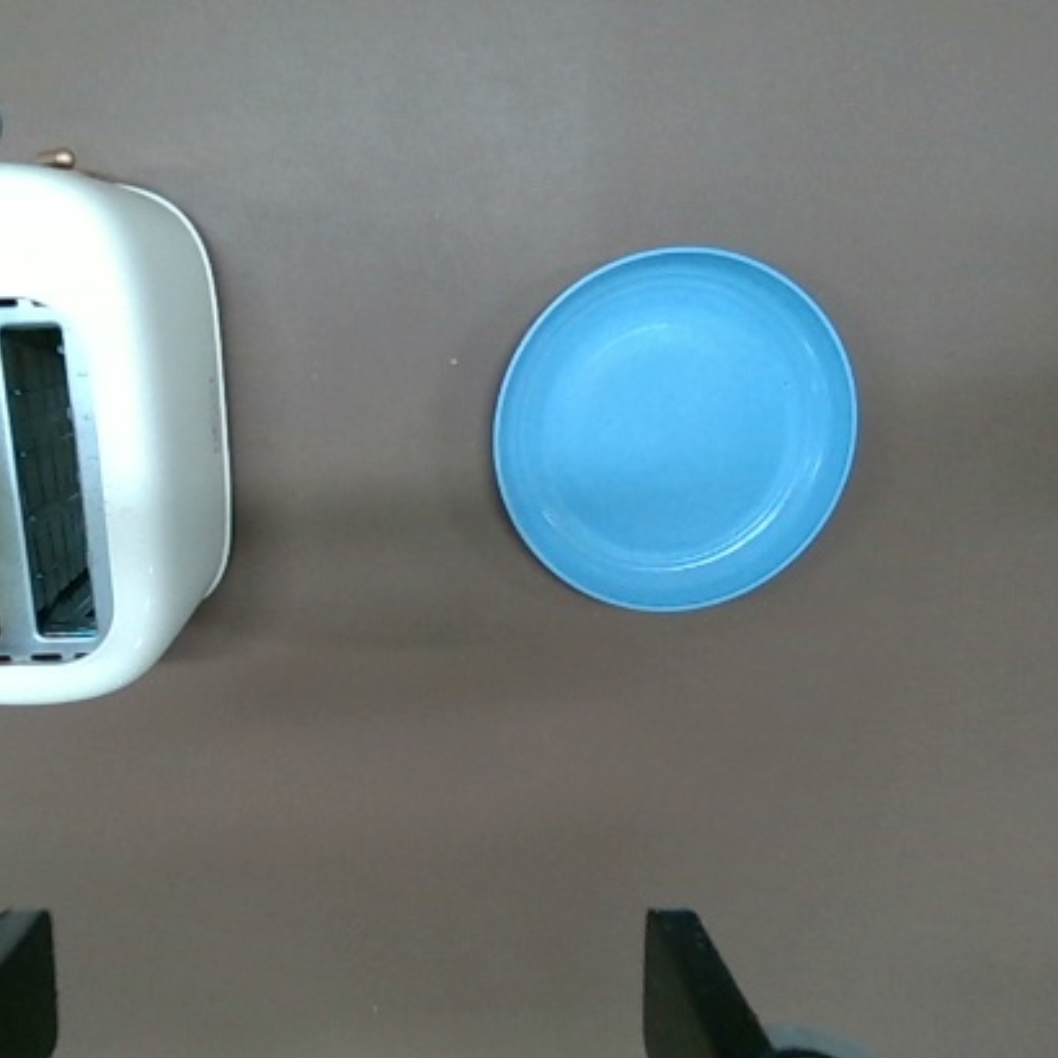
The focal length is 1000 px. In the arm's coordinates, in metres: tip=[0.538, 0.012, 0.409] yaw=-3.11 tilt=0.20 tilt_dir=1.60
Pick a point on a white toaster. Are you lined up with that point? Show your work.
White toaster: at (138, 388)
Spot straight below the gripper: (396, 454)
Gap right in the image ≈ -0.100 m
Gap up in the image ≈ 0.058 m
Image right, in the arm's axes = (cos(yaw), sin(yaw)) = (cos(-3.11), sin(-3.11)) = (-1.000, -0.032)
Image up, in the arm's axes = (-sin(yaw), cos(yaw)) = (0.032, -1.000)
Move = gap right * image right + gap up * image up = -0.100 * (-1.000, -0.032) + 0.058 * (0.032, -1.000) = (0.102, -0.055) m
Target = tip + move = (0.538, 0.012) + (0.102, -0.055) = (0.640, -0.043) m
Length of the move = sqrt(0.102^2 + (-0.055)^2) = 0.116 m
Lined up (within 0.02 m)? 0.116 >= 0.02, so no
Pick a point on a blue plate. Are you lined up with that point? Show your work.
Blue plate: at (677, 427)
Spot straight below the gripper: (396, 454)
Gap right in the image ≈ 0.158 m
Gap up in the image ≈ 0.014 m
Image right, in the arm's axes = (cos(yaw), sin(yaw)) = (cos(-3.11), sin(-3.11)) = (-1.000, -0.032)
Image up, in the arm's axes = (-sin(yaw), cos(yaw)) = (0.032, -1.000)
Move = gap right * image right + gap up * image up = 0.158 * (-1.000, -0.032) + 0.014 * (0.032, -1.000) = (-0.158, -0.019) m
Target = tip + move = (0.538, 0.012) + (-0.158, -0.019) = (0.380, -0.007) m
Length of the move = sqrt((-0.158)^2 + (-0.019)^2) = 0.159 m
Lined up (within 0.02 m)? 0.159 >= 0.02, so no
